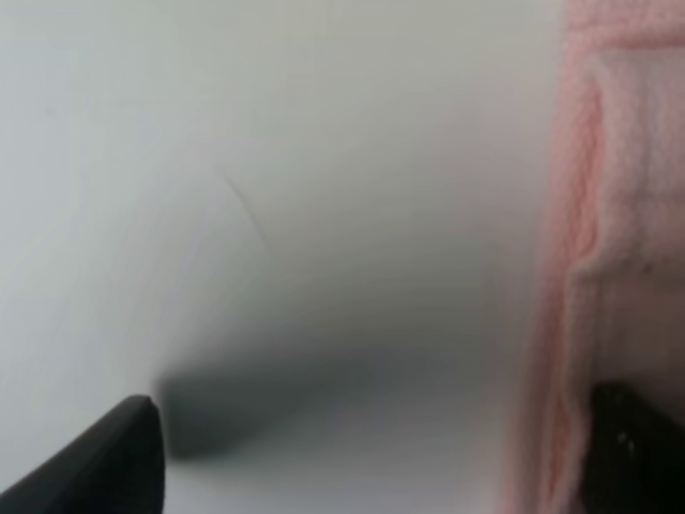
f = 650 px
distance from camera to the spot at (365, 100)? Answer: 97 mm.
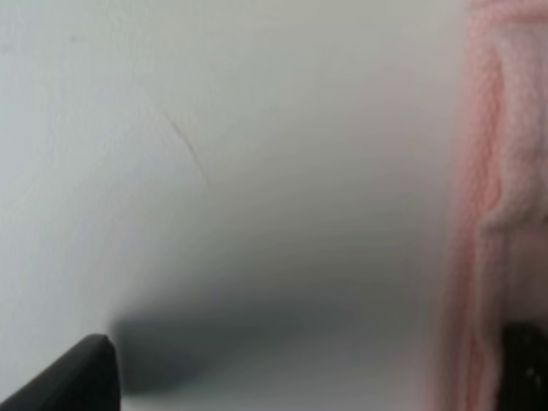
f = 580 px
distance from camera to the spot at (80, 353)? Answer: 101 mm.
